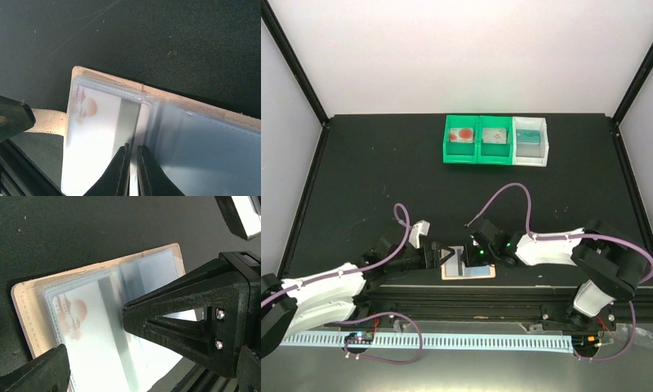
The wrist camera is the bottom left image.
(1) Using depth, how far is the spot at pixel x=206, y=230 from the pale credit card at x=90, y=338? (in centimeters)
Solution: 22.3 centimeters
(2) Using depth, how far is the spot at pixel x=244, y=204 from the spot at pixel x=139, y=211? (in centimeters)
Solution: 10.1 centimeters
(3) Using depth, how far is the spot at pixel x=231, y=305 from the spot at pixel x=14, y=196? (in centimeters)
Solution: 12.9 centimeters
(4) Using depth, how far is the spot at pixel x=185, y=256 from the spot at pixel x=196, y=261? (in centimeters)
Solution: 2.7 centimeters
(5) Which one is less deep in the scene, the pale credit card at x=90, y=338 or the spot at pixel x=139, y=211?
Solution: the pale credit card at x=90, y=338
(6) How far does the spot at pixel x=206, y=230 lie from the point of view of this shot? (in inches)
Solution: 11.6 inches
